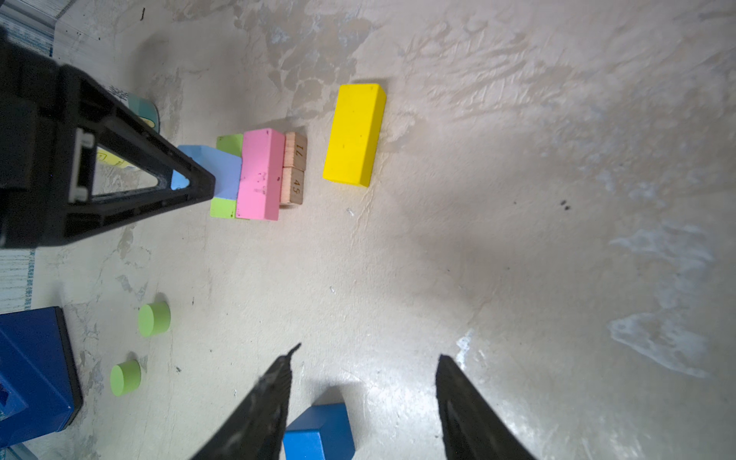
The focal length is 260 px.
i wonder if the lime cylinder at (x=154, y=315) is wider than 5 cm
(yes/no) no
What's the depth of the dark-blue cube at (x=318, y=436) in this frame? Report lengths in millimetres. about 149 mm
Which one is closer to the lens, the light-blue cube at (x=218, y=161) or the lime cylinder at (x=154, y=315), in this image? the light-blue cube
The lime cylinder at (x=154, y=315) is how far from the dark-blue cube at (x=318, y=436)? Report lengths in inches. about 8.3 in
